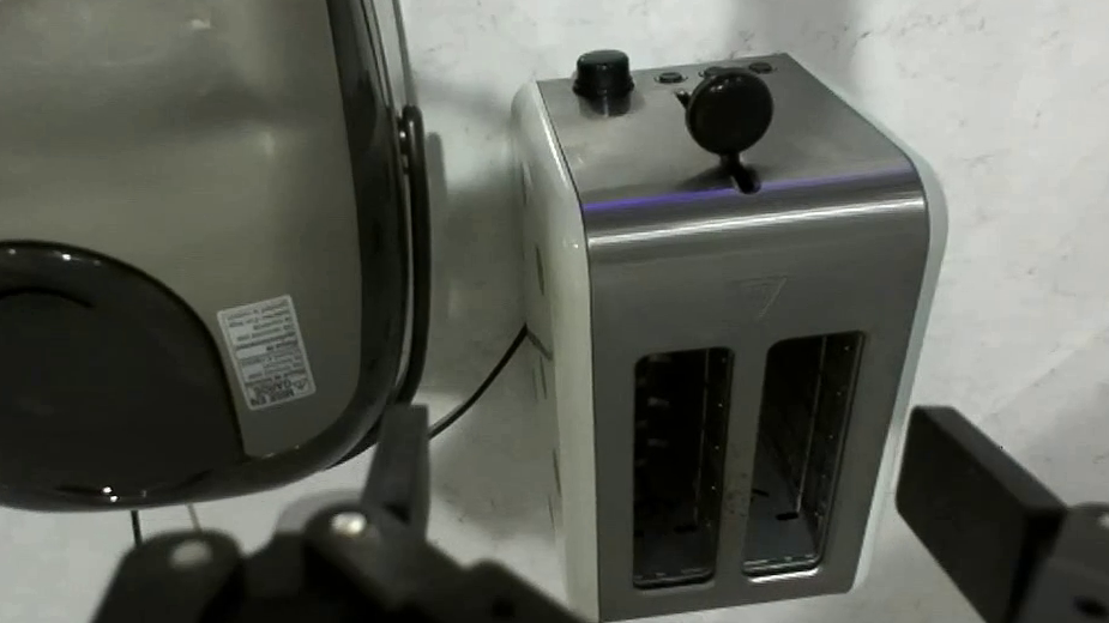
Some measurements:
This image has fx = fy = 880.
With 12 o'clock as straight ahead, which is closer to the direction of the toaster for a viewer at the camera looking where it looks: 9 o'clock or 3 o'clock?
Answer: 3 o'clock
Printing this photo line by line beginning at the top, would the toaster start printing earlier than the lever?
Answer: no
